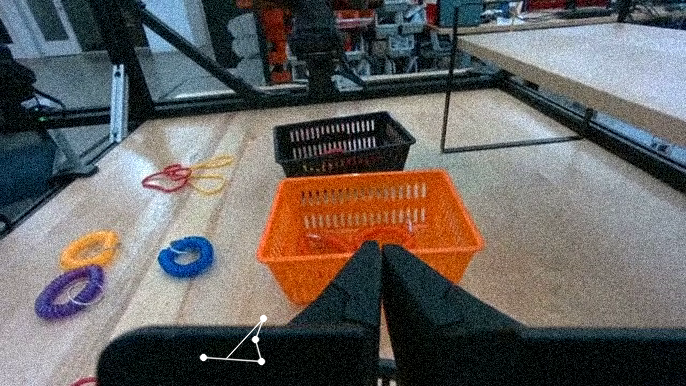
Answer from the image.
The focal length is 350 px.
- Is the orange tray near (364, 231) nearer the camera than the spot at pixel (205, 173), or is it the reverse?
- The orange tray near (364, 231).
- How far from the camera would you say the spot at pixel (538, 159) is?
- 17.3 inches.
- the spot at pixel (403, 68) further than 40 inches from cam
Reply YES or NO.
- YES.
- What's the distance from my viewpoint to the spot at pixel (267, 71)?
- 101.1 inches.
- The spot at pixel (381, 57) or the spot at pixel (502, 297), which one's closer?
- The spot at pixel (502, 297).
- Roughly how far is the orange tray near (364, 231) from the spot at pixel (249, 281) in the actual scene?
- 4.4 inches.
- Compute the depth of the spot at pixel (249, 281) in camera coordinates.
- 11.5 inches.
